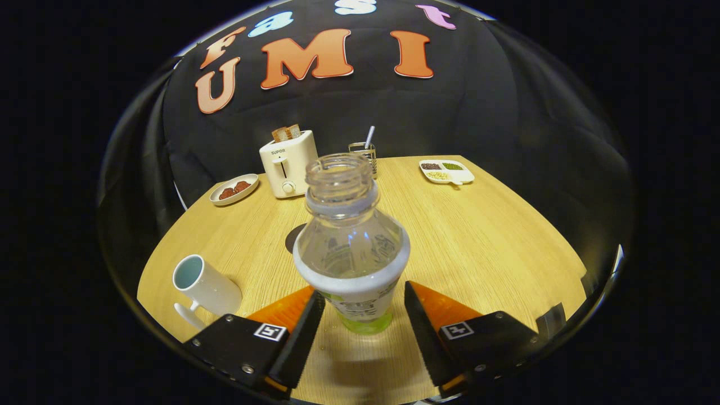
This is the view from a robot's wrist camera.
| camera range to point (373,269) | 9 centimeters |
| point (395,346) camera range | 16 centimeters |
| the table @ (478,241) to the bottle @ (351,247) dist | 30 centimeters |
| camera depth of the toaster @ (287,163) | 39 centimeters |
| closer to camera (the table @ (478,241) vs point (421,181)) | The table @ (478,241) |
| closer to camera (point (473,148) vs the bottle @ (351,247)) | The bottle @ (351,247) |
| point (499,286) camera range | 20 centimeters |
